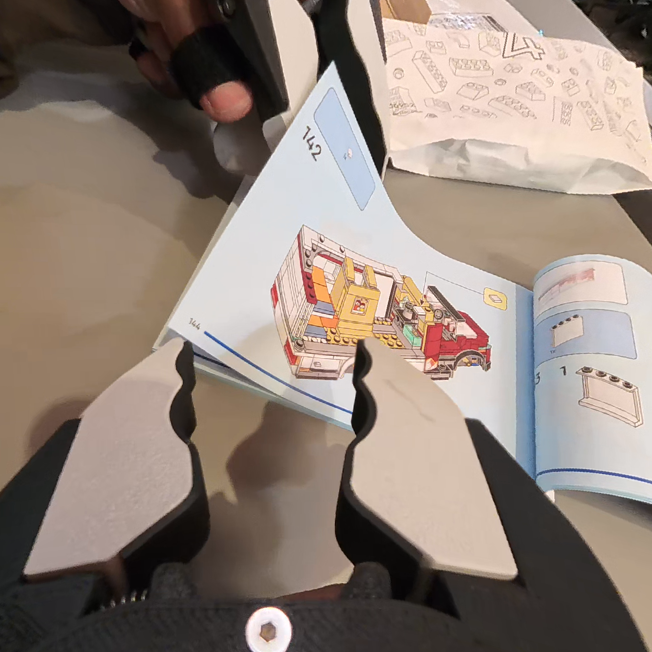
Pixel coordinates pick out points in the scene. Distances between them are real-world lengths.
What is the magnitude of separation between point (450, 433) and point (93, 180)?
0.694 feet

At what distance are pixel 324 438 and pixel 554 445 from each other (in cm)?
10.2

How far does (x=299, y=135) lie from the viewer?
0.166 meters

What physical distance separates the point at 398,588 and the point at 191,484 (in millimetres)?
42

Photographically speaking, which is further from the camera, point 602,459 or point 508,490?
point 602,459

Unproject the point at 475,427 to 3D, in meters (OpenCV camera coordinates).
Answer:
(0.033, 0.024, 0.092)

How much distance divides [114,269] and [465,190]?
0.792 ft

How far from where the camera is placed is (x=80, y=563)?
0.174 ft

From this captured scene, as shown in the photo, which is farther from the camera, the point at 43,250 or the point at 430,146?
the point at 430,146

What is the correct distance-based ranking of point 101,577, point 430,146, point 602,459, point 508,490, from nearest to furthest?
1. point 101,577
2. point 508,490
3. point 602,459
4. point 430,146

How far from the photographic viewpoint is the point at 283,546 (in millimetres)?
141

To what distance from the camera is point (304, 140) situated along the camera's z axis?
0.553ft

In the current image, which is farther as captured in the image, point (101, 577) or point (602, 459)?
point (602, 459)

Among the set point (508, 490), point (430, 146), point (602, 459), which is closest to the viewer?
point (508, 490)

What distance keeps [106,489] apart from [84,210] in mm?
171

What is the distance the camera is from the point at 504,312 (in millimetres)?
242

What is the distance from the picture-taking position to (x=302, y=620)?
0.154 ft

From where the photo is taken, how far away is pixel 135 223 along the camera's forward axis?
0.193m

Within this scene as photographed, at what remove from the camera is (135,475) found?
6.9 centimetres

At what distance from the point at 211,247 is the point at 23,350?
98 mm

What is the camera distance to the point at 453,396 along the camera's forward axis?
19.9cm

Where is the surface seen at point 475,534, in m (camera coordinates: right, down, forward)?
(0.025, 0.036, 0.066)

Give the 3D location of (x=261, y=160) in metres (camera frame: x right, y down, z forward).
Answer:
(-0.032, -0.076, 0.187)
